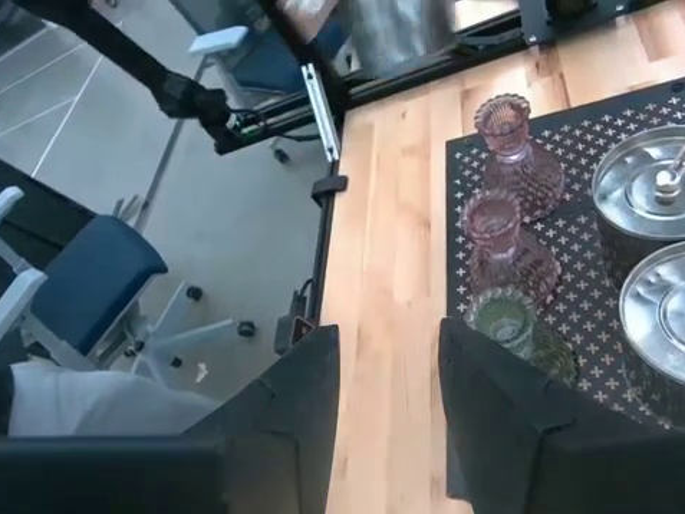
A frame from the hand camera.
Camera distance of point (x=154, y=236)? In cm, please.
246.9

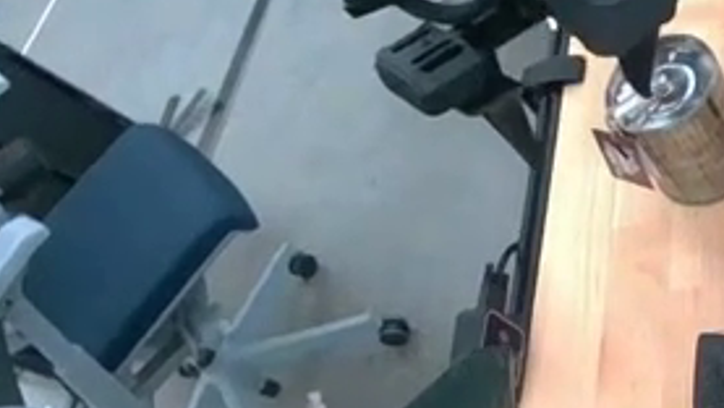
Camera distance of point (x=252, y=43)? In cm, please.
297.6

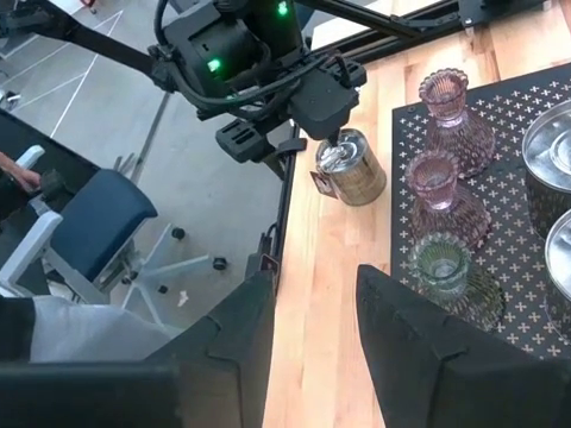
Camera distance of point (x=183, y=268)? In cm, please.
179.6

